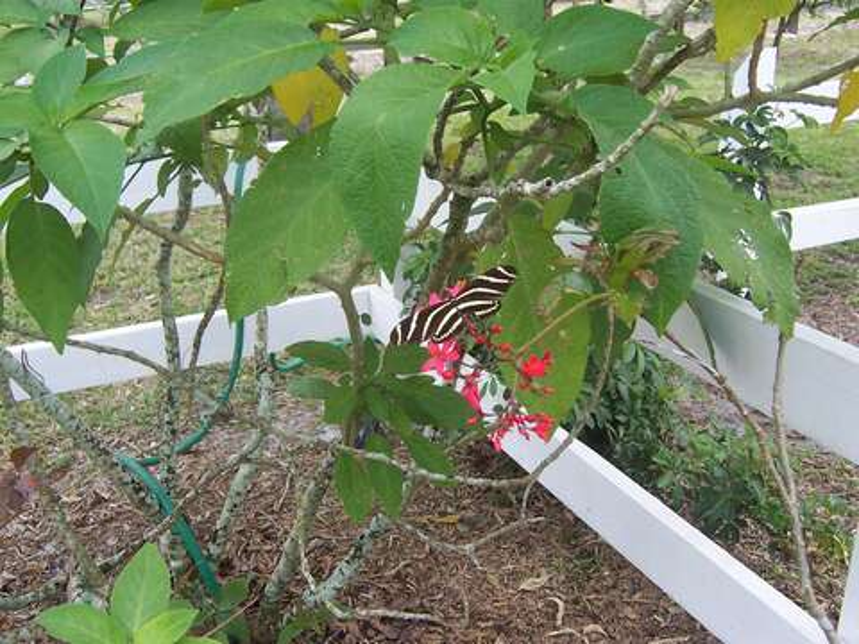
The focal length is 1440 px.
### What is the true 3D distance from the fence slat @ [213, 344] to the thin twig @ [582, 177]? (in centimetres) Just the number.
142.7

### Guess how far the plant stem @ [253, 442] is from the lens. (in centimetres) Just the number.
160.3

### Tell me the width of the plant stem @ [253, 442] in the real world. (in centimetres) Just the number.
1.9

### How far is the red flower cluster @ [471, 380] located from the large green leaf @ [645, 192]? (in centimetres) Just the number.
22.4

### Which sits further from the lens, the large green leaf @ [645, 192] or the fence slat @ [213, 344]?
fence slat

### Determine the physical width of the thin twig @ [582, 177]. (in centimetres) Just the number.
0.7

### What's the end-to-end length of the large green leaf @ [645, 192]? (in centimetres) Just the number.
16.3

### Can u tell how long the red flower cluster @ [471, 380] is
(in centimetres) Just the number.
15.1

